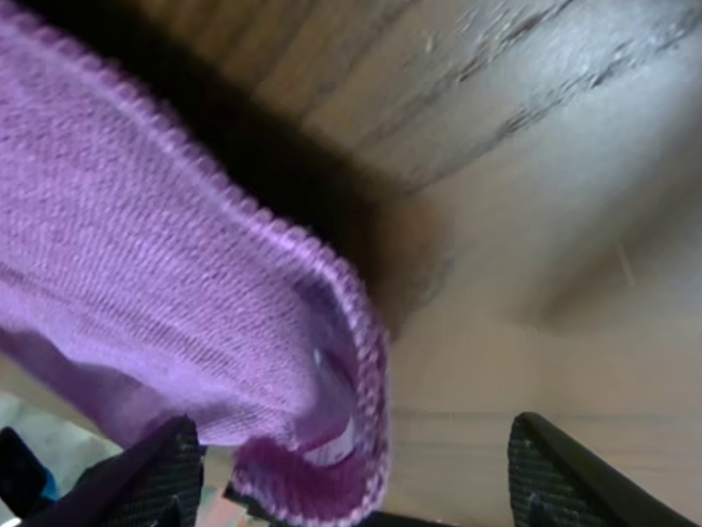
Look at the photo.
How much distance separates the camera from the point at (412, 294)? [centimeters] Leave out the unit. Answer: 10.4
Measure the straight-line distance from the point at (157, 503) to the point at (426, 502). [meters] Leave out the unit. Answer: 0.232
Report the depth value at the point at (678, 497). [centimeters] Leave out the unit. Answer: 13.9
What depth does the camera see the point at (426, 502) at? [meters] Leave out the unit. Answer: 0.276
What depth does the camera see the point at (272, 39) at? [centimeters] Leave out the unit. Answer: 6.5
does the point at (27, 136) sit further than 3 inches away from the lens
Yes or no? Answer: Yes
